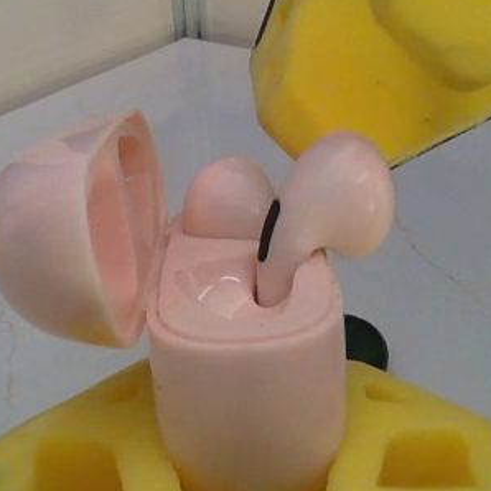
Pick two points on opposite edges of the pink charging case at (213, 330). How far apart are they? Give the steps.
Real span ≈ 4.5 cm
Edges: (43, 144), (332, 460)
Apparent span = sqrt((332 - 43)^2 + (460 - 144)^2) = 428 px
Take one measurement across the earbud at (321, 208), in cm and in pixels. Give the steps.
Real span ≈ 1.7 cm
Edges: (260, 242), (388, 172)
Apparent span = sqrt((388 - 260)^2 + (242 - 172)^2) = 146 px
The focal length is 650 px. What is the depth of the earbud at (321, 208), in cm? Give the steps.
Distance from the camera = focal length * real span / apparent span = 650 * 1.7 / 146 = 7.6 cm
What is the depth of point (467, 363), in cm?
33.2
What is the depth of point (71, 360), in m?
0.345
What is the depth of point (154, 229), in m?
0.087
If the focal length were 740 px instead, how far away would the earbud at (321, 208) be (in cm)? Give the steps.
Distance from the camera = focal length * real span / apparent span = 740 * 1.7 / 146 = 8.6 cm
